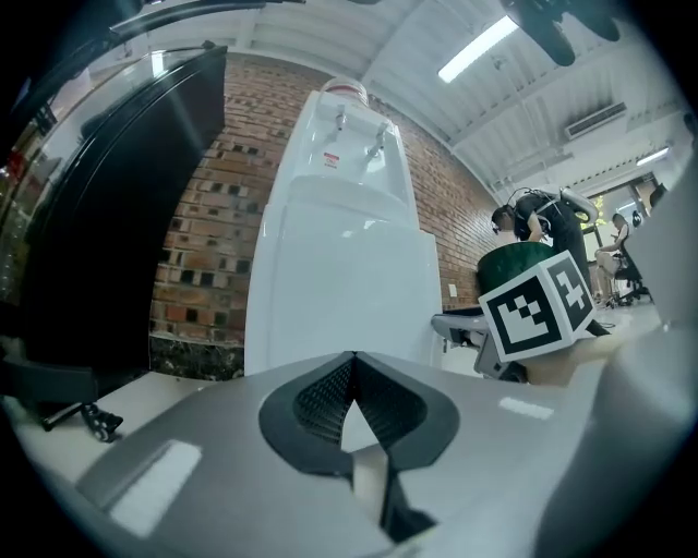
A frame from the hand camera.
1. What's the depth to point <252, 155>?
57.5cm or so.
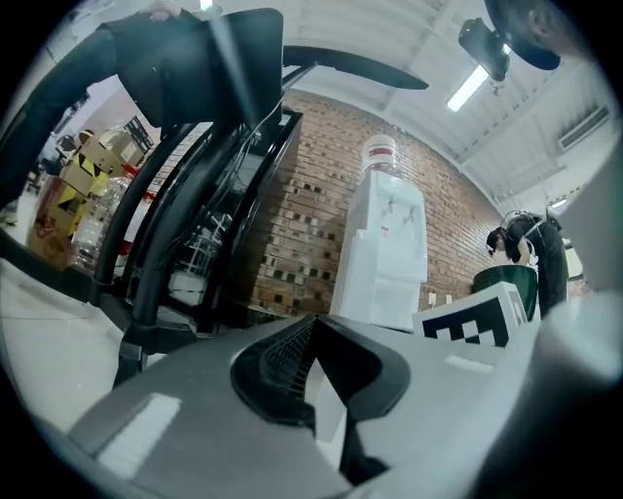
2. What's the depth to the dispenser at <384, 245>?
52.0cm or so.
